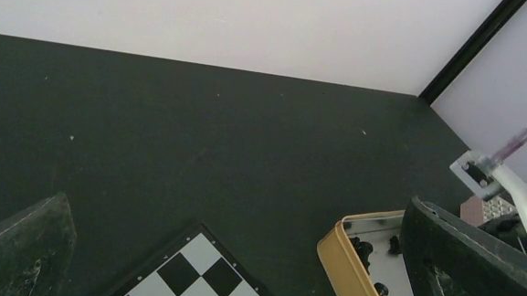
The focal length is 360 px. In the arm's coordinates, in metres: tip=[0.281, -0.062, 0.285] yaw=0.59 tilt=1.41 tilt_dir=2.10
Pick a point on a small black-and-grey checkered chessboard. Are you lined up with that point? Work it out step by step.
Small black-and-grey checkered chessboard: pixel (187, 281)
Going straight down, the gripper lands: below the picture
Gap right in the picture ≈ 0.046 m
Gap up in the picture ≈ 0.116 m
Picture right, in the arm's axes = (cos(yaw), sin(yaw)) = (cos(0.59), sin(0.59)) = (0.831, 0.556)
Picture up, in the arm's axes = (-sin(yaw), cos(yaw)) = (-0.556, 0.831)
Move = gap right · picture right + gap up · picture up = 0.046 · (0.831, 0.556) + 0.116 · (-0.556, 0.831) = (-0.026, 0.122) m
Goal = tip + move = (0.281, -0.062) + (-0.026, 0.122) = (0.255, 0.060) m
Length of the move = √((-0.026)² + 0.122²) = 0.125 m
Lined up (within 0.02 m)? 0.125 ≥ 0.02, so no
